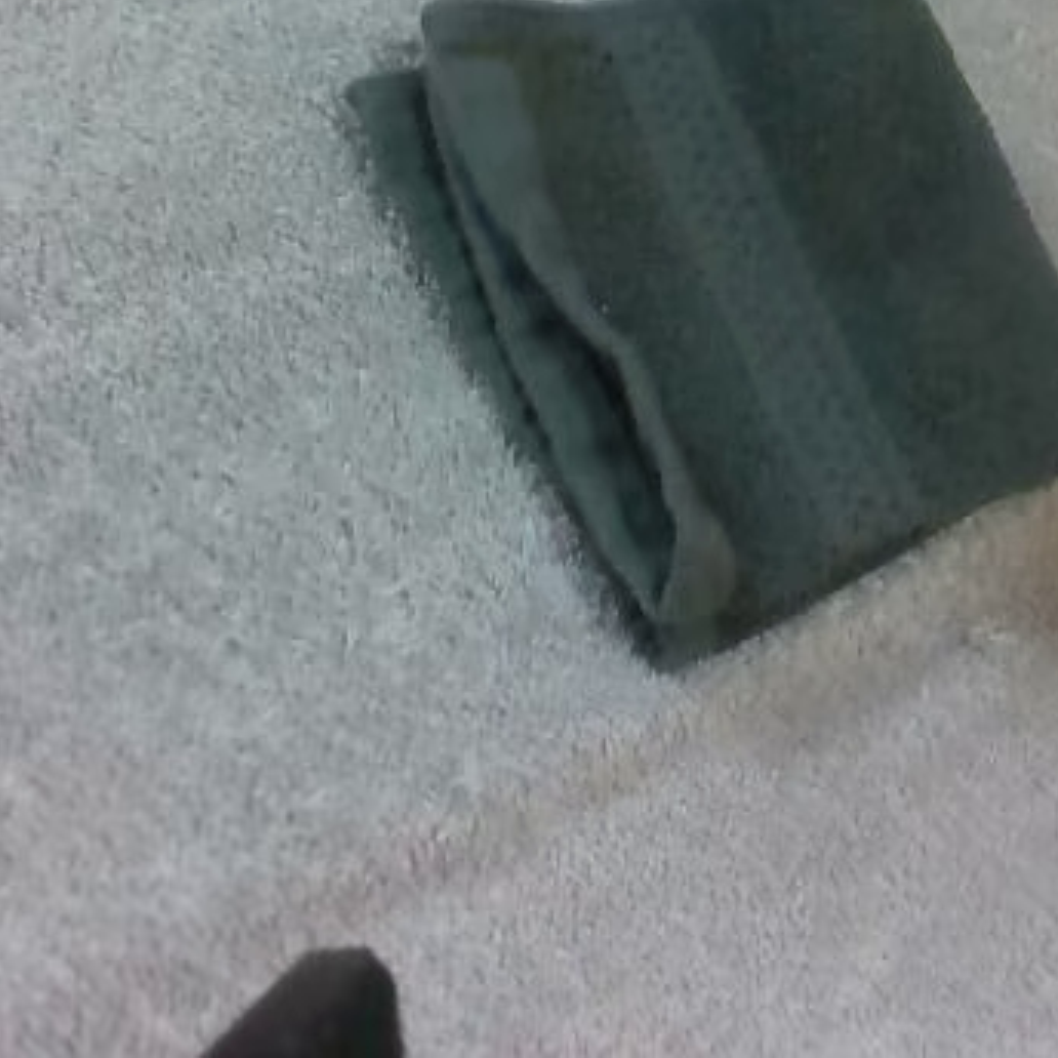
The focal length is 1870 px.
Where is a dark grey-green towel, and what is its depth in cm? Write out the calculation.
Location: (721, 210)
Endpoints: (610, 3), (882, 561)
Apparent size = sqrt((882 - 610)^2 + (561 - 3)^2) = 621 px
True size ≈ 15.5 cm
Depth = focal length * true size / apparent size = 1870 * 15.5 / 621 = 46.7 cm
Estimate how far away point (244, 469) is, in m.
0.378
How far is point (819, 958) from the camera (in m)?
0.400
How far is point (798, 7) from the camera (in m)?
0.489
